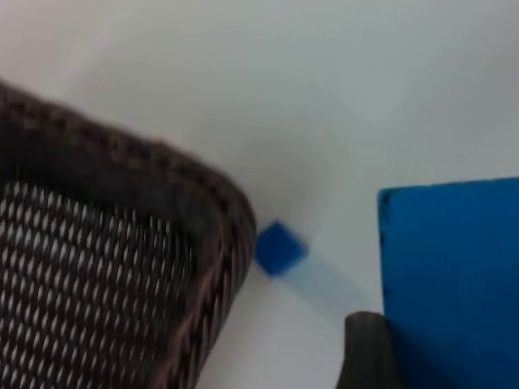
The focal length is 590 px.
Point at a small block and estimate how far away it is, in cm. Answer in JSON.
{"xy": [278, 248], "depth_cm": 40.8}
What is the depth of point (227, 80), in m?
0.466
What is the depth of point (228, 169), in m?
0.450
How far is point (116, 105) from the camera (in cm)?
47.5
